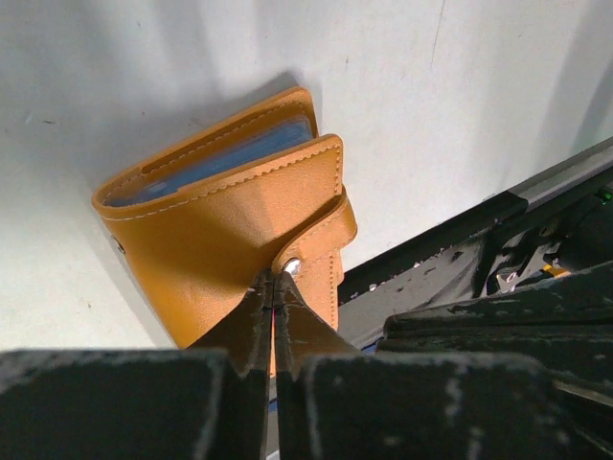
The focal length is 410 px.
How far apart are the surface at 35,86 and the surface at 466,427 in real space, point to point in cm? No need to be exact. Reply in plain English.
My estimate is 11 centimetres.
How far apart, point to point, are the surface at 439,37 and the surface at 348,114 in cm? No need to be exact. Reply in plain English.
roughly 5 centimetres
distance from camera to the surface at 347,73 in cm? No need to be exact. Reply in plain English.
That's 14 centimetres.
